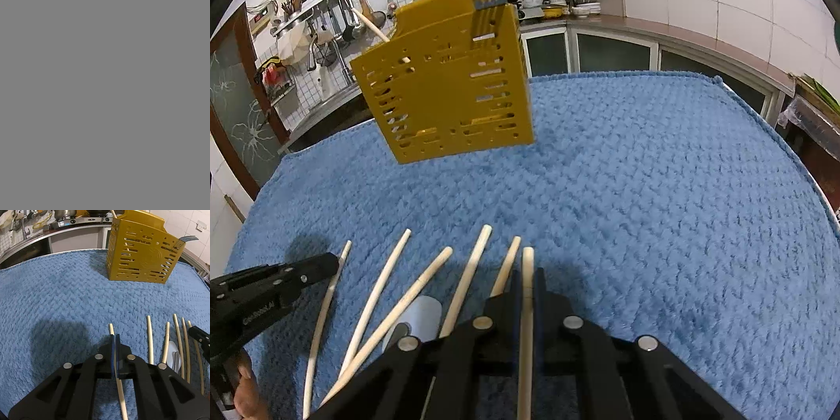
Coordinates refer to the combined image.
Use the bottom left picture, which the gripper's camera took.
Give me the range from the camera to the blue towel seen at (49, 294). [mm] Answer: About 172 millimeters
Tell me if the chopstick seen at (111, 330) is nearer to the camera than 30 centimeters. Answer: Yes
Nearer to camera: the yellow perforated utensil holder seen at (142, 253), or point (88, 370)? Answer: Point (88, 370)
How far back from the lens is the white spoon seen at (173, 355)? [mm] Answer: About 119 millimeters
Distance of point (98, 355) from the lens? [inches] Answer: About 3.2 inches
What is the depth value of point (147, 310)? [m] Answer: About 0.169 meters
